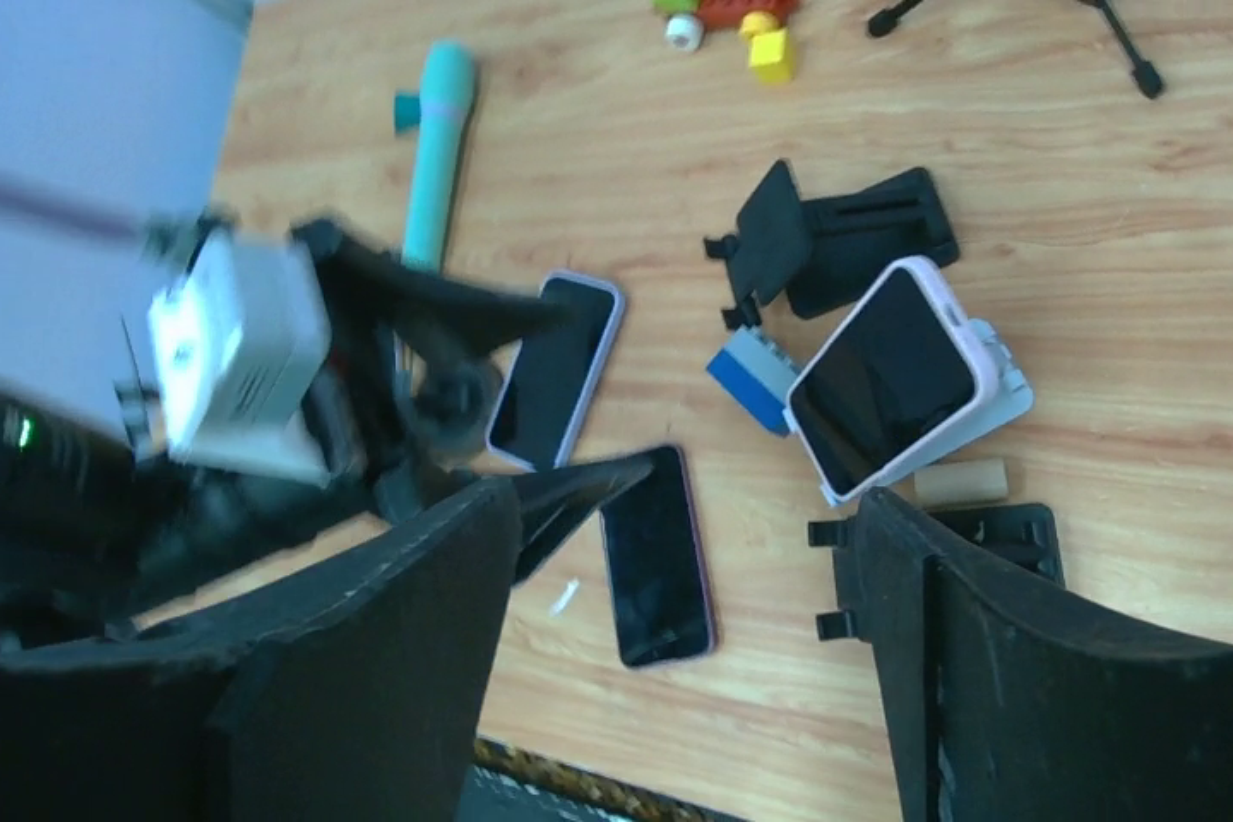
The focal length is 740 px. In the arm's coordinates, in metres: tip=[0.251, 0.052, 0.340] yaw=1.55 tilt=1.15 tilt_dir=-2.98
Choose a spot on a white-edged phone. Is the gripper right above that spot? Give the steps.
White-edged phone: pixel (899, 375)
Where the gripper would land: (913, 552)
Gap right in the image ≈ 0.015 m
Gap up in the image ≈ 0.077 m
Image right, in the arm's axes = (cos(yaw), sin(yaw)) = (cos(1.55), sin(1.55)) = (0.021, 1.000)
Image up, in the arm's axes = (-sin(yaw), cos(yaw)) = (-1.000, 0.021)
Move = gap right · image right + gap up · image up = 0.015 · (0.021, 1.000) + 0.077 · (-1.000, 0.021) = (-0.077, 0.017) m
Goal = tip + move = (0.251, 0.052) + (-0.077, 0.017) = (0.174, 0.069) m
Length of the move = √((-0.077)² + 0.017²) = 0.079 m
Lined up (within 0.02 m)? 0.079 ≥ 0.02, so no
